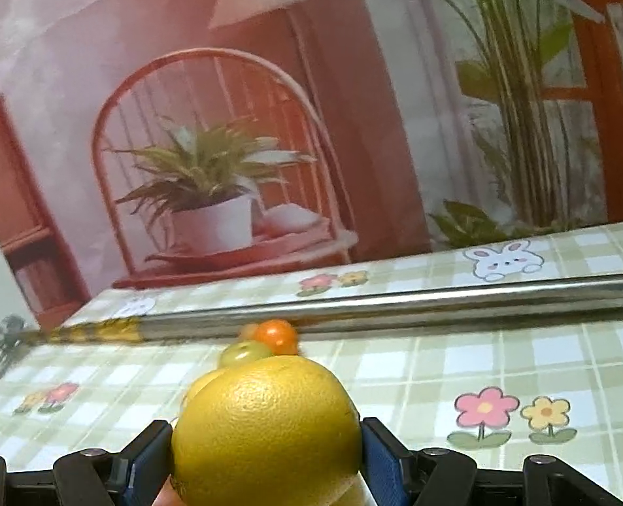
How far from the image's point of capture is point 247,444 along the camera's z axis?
4.37 inches

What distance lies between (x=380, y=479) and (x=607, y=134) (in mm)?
689

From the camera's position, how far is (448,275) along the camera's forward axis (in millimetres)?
470

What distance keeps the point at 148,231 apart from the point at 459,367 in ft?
2.156

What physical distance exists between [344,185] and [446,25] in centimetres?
28.8

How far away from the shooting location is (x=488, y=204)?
700 millimetres

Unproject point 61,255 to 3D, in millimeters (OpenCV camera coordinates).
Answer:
(-501, -5, 900)

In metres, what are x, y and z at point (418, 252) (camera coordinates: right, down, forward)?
(0.167, -0.004, 0.759)

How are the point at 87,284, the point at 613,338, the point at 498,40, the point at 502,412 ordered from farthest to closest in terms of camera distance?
1. the point at 87,284
2. the point at 498,40
3. the point at 613,338
4. the point at 502,412

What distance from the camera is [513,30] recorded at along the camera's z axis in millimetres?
587

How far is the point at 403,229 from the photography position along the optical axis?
751 mm

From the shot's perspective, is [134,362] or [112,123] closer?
[134,362]

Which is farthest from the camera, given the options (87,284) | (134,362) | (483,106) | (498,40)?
(87,284)

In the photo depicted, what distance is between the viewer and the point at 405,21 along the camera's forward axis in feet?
2.037

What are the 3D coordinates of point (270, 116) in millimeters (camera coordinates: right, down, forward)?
(-58, -206, 716)

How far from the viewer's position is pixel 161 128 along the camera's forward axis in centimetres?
75.5

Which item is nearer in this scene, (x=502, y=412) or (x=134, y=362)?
(x=502, y=412)

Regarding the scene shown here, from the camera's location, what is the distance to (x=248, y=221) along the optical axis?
0.795m

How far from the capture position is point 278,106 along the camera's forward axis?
27.92 inches

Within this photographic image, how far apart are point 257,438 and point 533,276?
0.372m

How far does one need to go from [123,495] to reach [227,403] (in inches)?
1.49

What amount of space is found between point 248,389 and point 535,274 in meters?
0.374

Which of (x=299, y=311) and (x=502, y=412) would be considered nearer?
(x=502, y=412)
